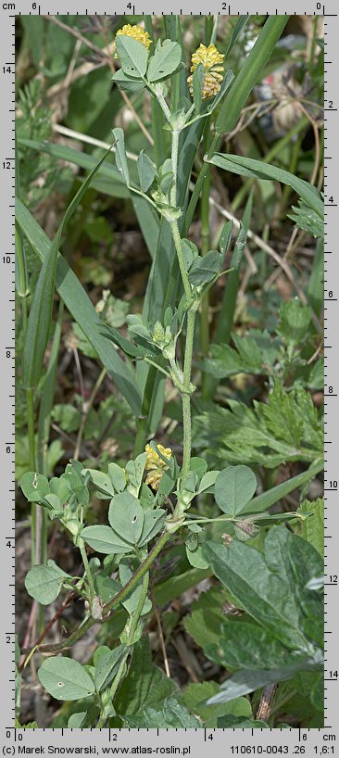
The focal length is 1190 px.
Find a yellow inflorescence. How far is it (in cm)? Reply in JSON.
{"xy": [209, 69], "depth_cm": 26.0}
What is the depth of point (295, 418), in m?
0.31
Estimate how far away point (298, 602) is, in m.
0.23
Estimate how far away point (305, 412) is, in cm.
31.1
